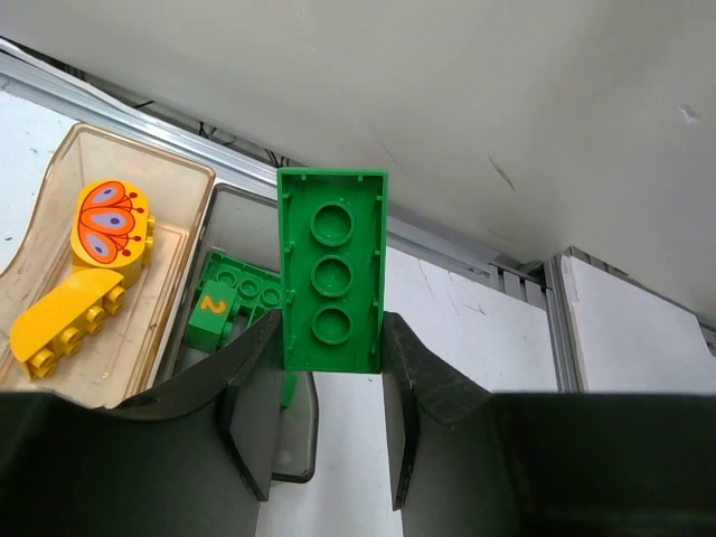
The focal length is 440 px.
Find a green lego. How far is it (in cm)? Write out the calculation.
Pixel: (331, 209)
Endpoints: (326, 370), (333, 170)
Span in the image = sqrt((333 - 326)**2 + (370 - 170)**2) = 200 px
Real span ~ 6.3 cm
Depth = focal length * real span / span in the image = 440 * 6.3 / 200 = 13.9 cm
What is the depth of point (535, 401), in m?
0.03
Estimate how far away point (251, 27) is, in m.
0.35
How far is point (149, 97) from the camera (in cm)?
41.7
